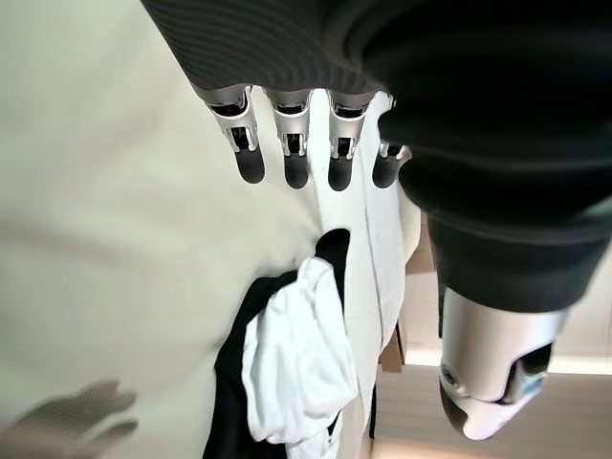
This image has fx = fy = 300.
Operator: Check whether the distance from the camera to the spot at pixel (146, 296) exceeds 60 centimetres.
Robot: No.
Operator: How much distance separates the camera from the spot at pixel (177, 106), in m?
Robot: 0.29 metres.
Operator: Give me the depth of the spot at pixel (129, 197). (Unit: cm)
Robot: 25 centimetres.
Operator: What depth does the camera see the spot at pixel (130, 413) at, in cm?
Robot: 27 centimetres.
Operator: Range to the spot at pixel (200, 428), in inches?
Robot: 12 inches.
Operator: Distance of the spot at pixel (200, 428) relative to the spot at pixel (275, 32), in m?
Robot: 0.36 metres.
